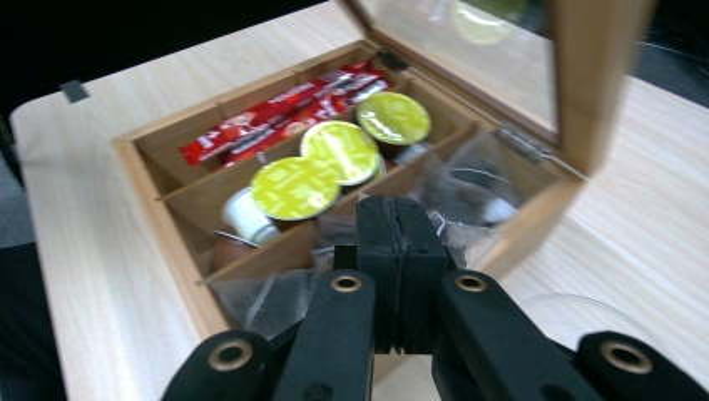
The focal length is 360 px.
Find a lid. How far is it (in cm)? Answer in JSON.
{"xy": [293, 184], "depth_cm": 21.7}
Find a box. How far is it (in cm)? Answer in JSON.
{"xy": [183, 191], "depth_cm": 22.6}
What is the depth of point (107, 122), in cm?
38.8
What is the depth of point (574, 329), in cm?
24.0
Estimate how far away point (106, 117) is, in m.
0.39
